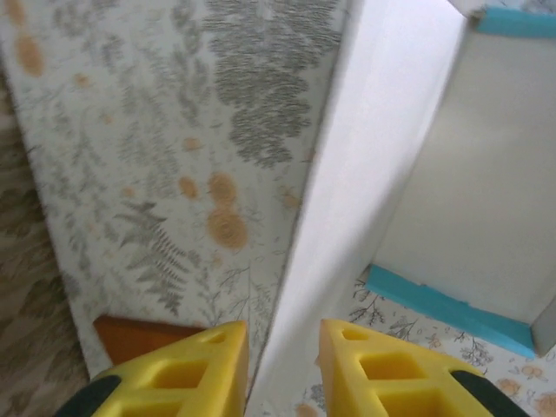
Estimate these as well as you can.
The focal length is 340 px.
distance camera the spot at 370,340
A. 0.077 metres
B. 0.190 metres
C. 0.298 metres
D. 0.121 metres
A. 0.077 metres
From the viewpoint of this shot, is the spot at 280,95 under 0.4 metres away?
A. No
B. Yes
B. Yes
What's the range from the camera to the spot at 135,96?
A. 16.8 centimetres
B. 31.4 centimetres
B. 31.4 centimetres
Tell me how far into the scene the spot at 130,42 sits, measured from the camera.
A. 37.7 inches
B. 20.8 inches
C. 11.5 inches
C. 11.5 inches
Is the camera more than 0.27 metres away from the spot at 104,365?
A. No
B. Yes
B. Yes
